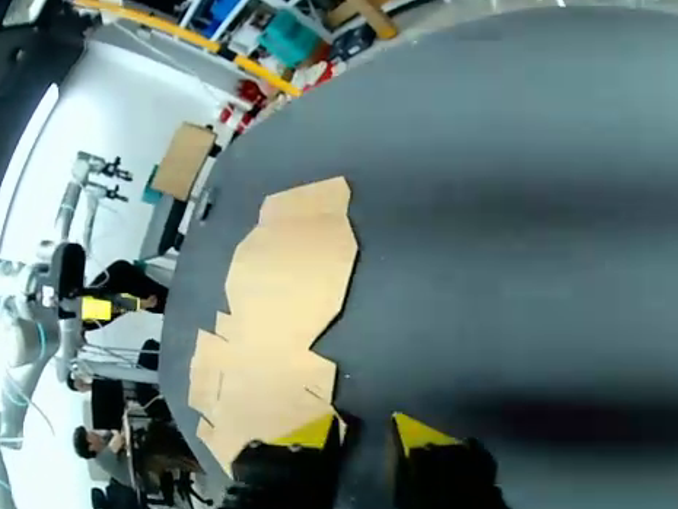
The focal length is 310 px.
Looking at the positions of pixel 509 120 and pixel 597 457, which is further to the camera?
pixel 509 120

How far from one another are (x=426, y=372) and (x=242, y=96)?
3761 millimetres

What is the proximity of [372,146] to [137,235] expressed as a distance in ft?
10.324

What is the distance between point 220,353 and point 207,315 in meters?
0.108

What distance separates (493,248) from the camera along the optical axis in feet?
0.615

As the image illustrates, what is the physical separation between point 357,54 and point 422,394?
8.496ft

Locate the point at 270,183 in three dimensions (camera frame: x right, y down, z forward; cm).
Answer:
(-11.0, -11.6, 47.4)

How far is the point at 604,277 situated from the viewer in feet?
0.419

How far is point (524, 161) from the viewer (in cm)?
18.8

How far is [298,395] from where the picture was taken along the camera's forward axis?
27.3cm

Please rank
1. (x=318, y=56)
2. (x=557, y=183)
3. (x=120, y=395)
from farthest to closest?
1. (x=318, y=56)
2. (x=120, y=395)
3. (x=557, y=183)

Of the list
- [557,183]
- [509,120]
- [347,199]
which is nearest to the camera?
[557,183]

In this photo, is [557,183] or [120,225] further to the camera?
[120,225]

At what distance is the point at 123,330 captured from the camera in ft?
7.982

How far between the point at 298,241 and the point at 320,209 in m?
0.045

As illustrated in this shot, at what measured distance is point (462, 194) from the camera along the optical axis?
0.716ft

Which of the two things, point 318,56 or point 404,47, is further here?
point 318,56

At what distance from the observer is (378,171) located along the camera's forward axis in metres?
0.295

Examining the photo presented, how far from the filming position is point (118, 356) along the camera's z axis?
1619 millimetres

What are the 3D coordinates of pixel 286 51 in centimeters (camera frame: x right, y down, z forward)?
(-48.0, -179.3, 222.7)

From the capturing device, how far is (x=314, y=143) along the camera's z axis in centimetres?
41.3

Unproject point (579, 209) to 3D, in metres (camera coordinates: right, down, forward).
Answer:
(0.151, -0.035, 0.150)

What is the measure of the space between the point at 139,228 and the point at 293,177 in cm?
300.9
